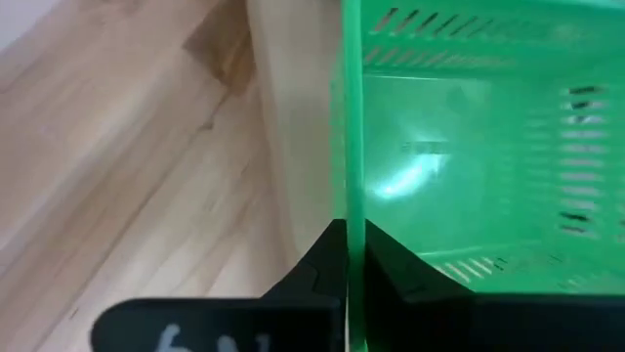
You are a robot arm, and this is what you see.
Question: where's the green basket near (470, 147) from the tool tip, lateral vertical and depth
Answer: right: 3.6 inches, up: 0.1 inches, forward: 4.1 inches

